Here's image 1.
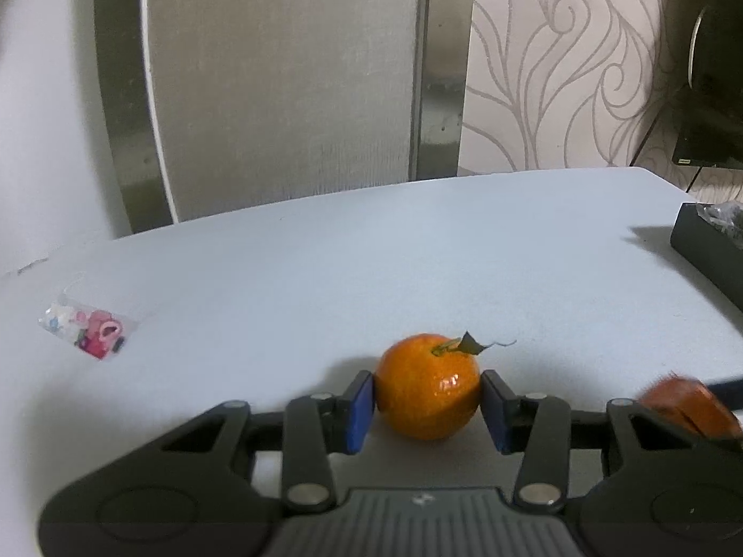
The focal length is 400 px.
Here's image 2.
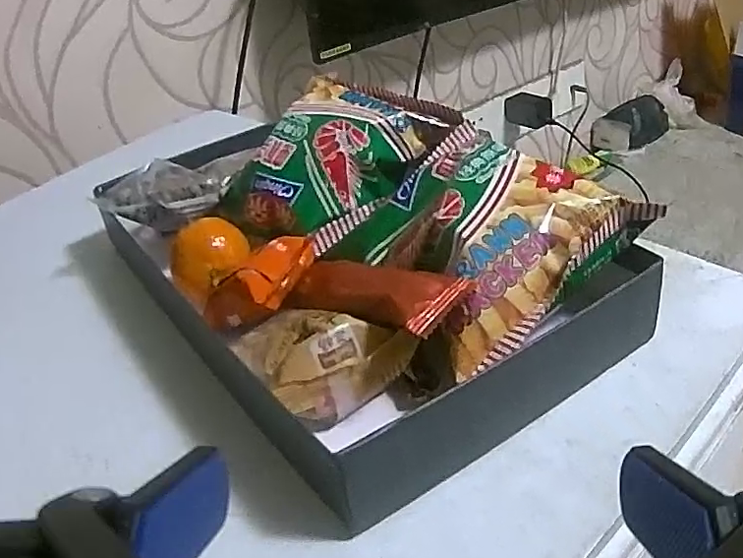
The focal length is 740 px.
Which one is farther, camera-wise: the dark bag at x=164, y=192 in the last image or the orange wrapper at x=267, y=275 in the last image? the dark bag
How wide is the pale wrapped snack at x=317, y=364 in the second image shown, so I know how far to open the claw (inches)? roughly 1.8 inches
